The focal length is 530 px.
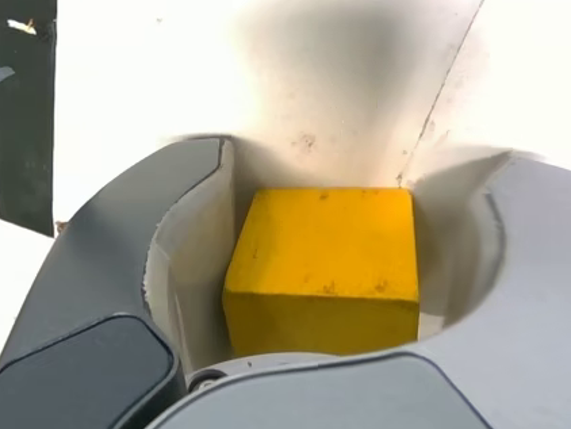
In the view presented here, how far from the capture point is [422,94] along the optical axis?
12.2 centimetres

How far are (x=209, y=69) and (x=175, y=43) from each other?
0.010m

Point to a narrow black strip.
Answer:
(19, 45)

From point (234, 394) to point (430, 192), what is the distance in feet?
0.299

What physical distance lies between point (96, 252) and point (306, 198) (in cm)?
6.4

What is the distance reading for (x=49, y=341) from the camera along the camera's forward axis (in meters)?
0.070

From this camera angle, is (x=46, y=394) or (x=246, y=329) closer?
(x=46, y=394)

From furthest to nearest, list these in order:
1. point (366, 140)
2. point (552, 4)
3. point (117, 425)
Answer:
1. point (366, 140)
2. point (552, 4)
3. point (117, 425)

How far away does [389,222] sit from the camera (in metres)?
0.126

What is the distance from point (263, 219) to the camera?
13.0 cm

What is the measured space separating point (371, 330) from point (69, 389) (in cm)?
6.7

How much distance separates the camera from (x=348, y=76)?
0.122 meters

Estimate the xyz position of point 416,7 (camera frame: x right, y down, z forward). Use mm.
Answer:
(27, -43, 111)

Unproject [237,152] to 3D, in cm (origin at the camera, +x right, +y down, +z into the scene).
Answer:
(-1.3, -1.6, 13.8)

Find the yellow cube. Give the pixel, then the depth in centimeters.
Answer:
(325, 271), 11.5 centimeters

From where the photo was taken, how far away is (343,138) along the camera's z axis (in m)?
0.131

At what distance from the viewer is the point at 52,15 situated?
122 mm

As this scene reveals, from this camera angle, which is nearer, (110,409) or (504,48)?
(110,409)

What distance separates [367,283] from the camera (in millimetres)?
112
